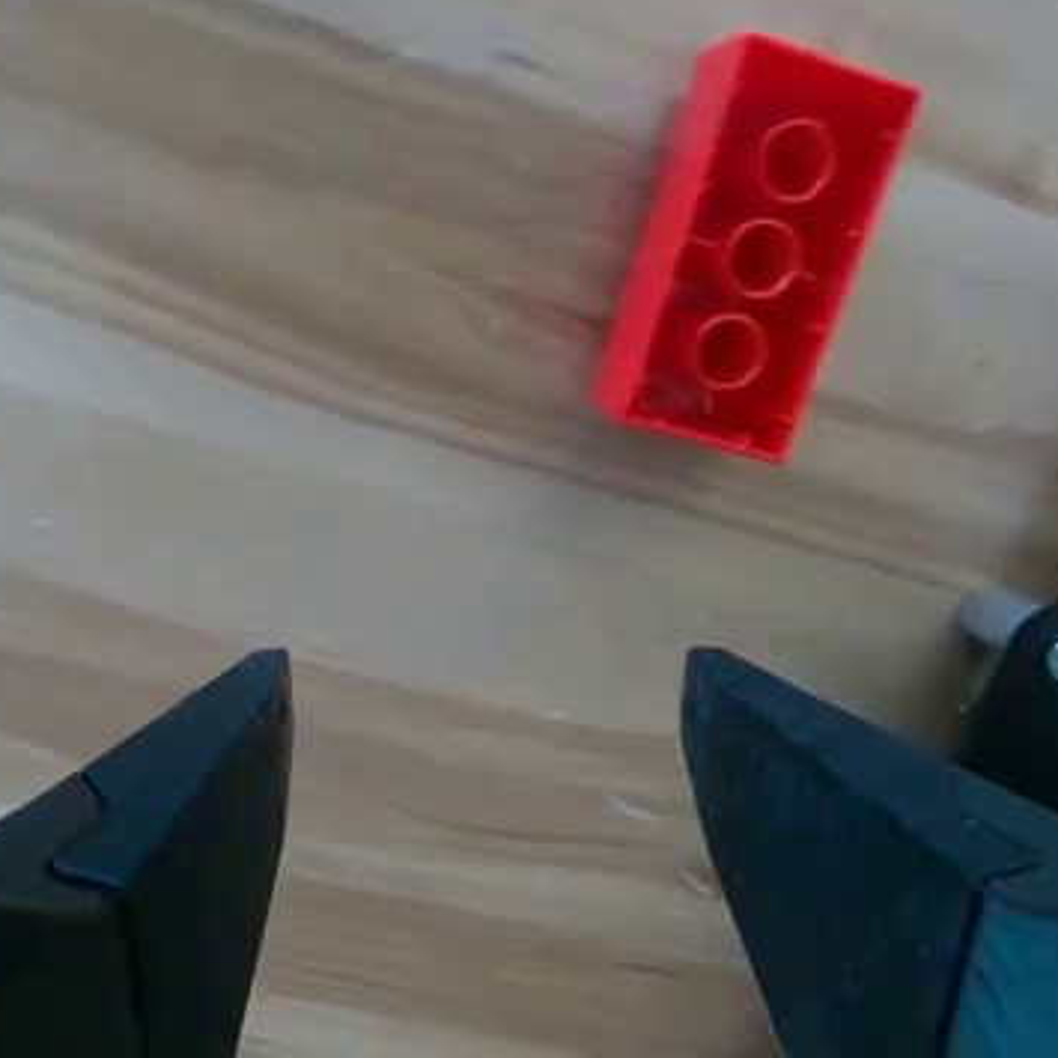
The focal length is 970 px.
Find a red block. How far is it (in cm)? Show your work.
Location: (794, 120)
Edges: (682, 432), (818, 54)
Size in the image = √((818 - 682)² + (432 - 54)²) = 402 px
Physical size ≈ 6.3 cm
Distance = focal length × physical size / size in the image = 970 × 6.3 / 402 = 15.2 cm
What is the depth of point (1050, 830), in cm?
6.6
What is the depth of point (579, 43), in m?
0.170
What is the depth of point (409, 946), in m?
0.220
